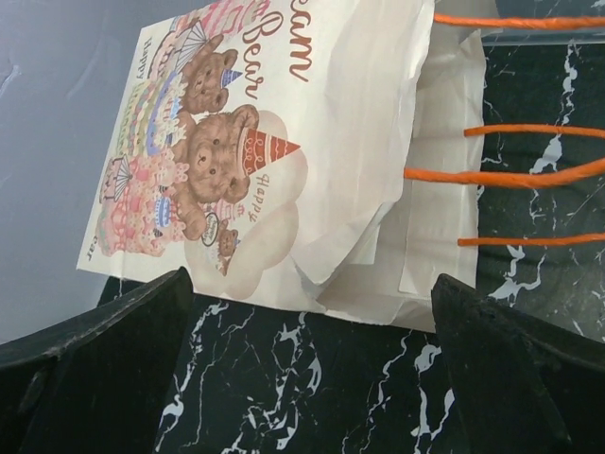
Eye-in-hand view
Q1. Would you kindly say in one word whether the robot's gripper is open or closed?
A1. Open

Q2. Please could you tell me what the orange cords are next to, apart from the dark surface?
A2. The paper bag

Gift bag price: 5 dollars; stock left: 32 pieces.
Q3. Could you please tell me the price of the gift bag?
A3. 5 dollars

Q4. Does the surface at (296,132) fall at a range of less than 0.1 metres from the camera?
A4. No.

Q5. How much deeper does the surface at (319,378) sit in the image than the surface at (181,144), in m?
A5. 0.056 metres.

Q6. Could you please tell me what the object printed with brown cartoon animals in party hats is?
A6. A paper gift bag

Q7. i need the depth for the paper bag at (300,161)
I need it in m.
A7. 0.209 metres.

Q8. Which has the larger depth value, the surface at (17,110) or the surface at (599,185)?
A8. The surface at (17,110).

